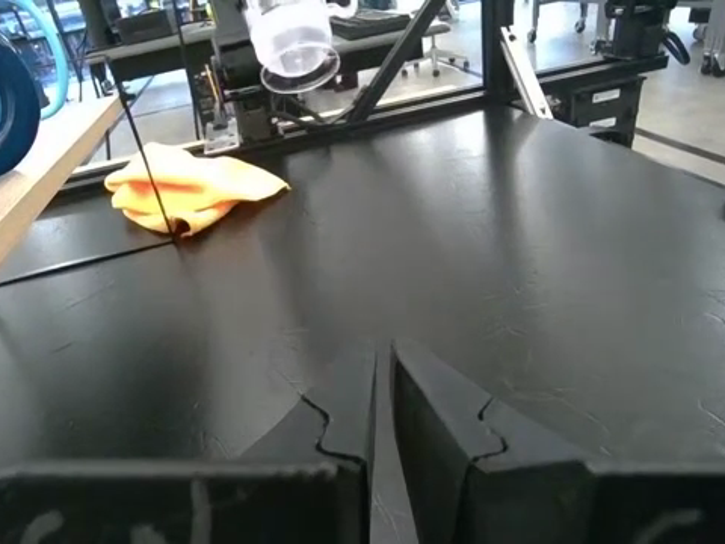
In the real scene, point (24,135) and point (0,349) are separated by 26.3 cm, point to point.
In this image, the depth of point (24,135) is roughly 18.1 cm.
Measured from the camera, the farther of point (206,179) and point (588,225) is point (206,179).
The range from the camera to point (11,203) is 19.8 cm.
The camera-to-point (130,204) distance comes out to 52.8 cm.
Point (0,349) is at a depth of 36.3 cm.
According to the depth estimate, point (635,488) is 3.4 cm from the camera.
